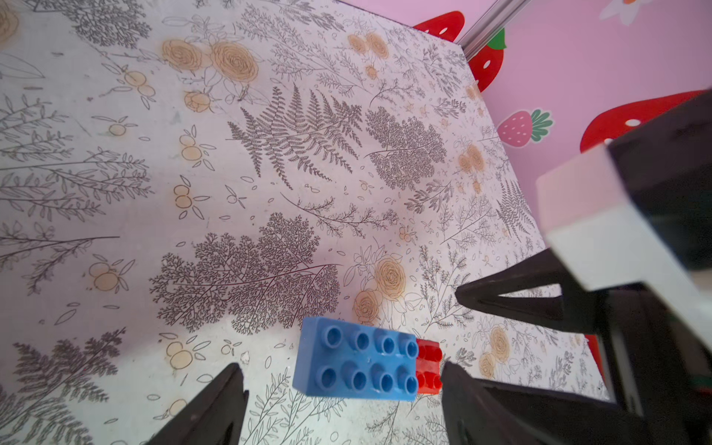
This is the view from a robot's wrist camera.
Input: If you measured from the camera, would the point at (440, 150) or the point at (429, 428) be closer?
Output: point at (429, 428)
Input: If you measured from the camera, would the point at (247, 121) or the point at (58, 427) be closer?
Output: point at (58, 427)
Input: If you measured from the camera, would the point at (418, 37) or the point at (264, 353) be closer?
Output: point at (264, 353)
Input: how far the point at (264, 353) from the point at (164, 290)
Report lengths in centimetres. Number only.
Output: 7.6
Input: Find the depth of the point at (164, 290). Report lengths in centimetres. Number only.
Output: 15.8
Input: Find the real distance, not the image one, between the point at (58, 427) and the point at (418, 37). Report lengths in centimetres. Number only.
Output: 56.7
